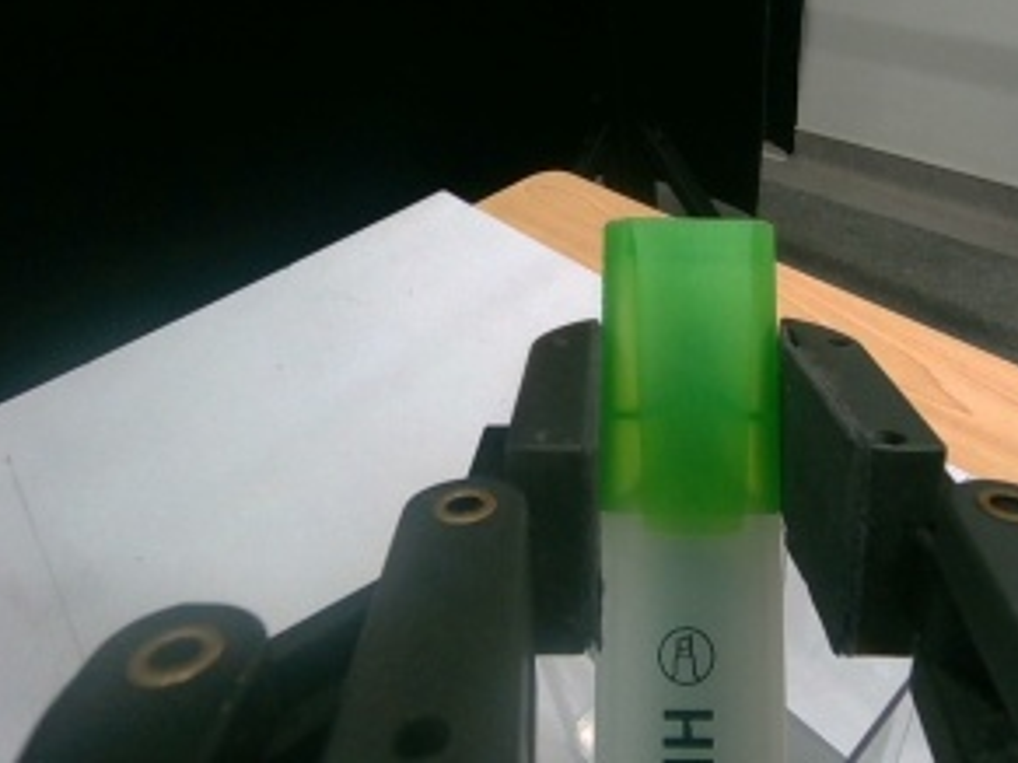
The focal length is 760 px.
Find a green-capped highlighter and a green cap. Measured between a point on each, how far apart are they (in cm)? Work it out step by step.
Green-capped highlighter: at (690, 705), depth ≈ 8.2 cm
Green cap: at (687, 267), depth ≈ 9.5 cm
Offset in the image plane ≈ 4.9 cm
Depth offset = 9.5 − 8.2 = 1.3 cm
Straight-line distance = √(offset in the image plane² + depth offset²) = √(4.9² + 1.3²) = 5.1 cm
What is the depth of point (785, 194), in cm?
176.7
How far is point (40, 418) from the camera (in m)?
0.398
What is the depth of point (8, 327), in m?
0.772
